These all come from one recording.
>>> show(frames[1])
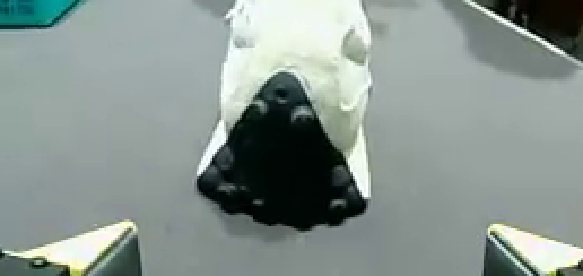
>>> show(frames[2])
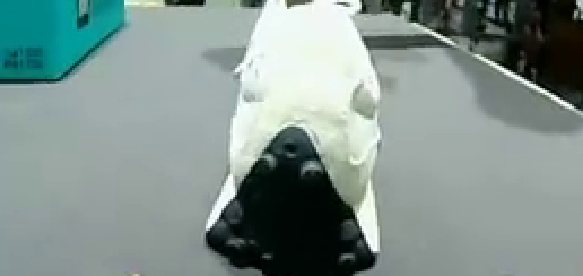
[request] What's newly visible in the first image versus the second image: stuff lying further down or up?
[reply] down
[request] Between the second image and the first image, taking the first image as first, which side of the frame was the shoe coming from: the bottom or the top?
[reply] the top
